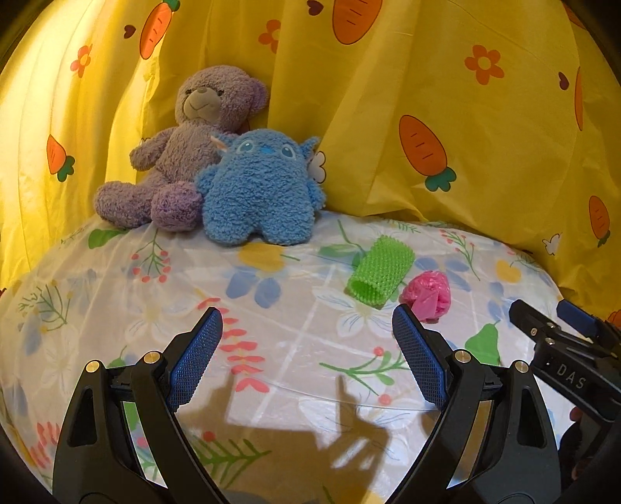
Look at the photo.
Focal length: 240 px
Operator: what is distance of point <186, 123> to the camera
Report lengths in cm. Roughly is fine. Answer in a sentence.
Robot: The camera sees point <186, 123> at a depth of 37 cm.
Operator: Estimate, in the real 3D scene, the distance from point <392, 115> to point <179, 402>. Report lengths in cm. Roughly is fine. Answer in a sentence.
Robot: A straight line from point <392, 115> to point <179, 402> would be 35 cm long.
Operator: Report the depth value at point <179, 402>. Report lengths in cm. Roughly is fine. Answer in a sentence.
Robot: The depth of point <179, 402> is 6 cm.
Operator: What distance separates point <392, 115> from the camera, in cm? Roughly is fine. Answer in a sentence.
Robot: The distance between the camera and point <392, 115> comes out to 27 cm.
